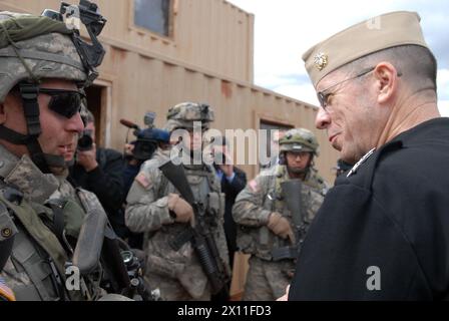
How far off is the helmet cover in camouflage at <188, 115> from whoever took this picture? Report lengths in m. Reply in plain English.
From the viewpoint of this photo, the helmet cover in camouflage at <188, 115> is 3.450 metres away.

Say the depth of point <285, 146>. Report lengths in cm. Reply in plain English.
Seen from the camera, point <285, 146> lies at a depth of 373.9 centimetres.

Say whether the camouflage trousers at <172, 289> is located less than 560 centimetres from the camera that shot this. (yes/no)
yes

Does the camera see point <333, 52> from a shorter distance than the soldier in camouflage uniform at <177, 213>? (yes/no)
yes

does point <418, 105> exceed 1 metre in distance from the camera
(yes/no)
yes

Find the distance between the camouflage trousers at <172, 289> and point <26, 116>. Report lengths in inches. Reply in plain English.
The direct distance between the camouflage trousers at <172, 289> and point <26, 116> works out to 60.6 inches.

